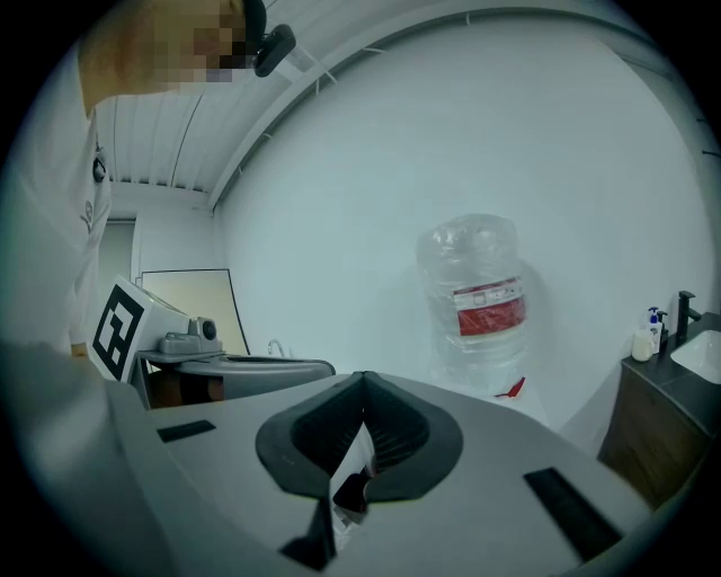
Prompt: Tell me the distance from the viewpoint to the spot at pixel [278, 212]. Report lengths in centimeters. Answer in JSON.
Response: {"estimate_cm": 102.0}

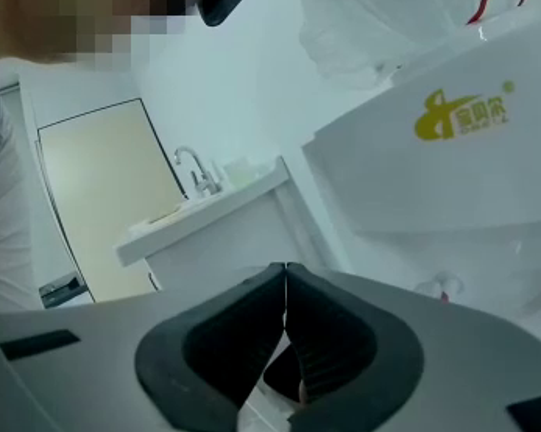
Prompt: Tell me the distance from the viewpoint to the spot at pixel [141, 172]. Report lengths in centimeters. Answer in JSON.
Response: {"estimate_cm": 165.3}

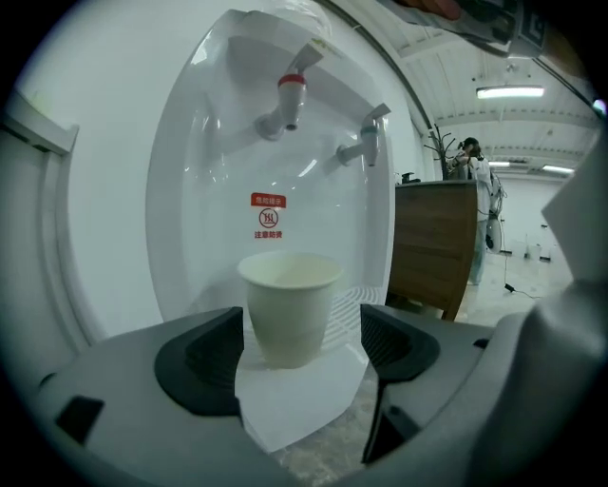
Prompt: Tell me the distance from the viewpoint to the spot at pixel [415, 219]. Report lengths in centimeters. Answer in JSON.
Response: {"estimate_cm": 58.0}

